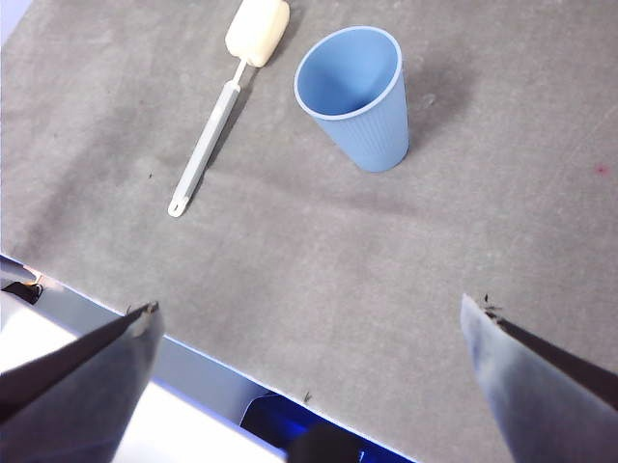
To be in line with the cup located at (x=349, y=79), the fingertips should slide 2.9 centimetres right.
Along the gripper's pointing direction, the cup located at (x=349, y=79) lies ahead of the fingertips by 28.9 centimetres.
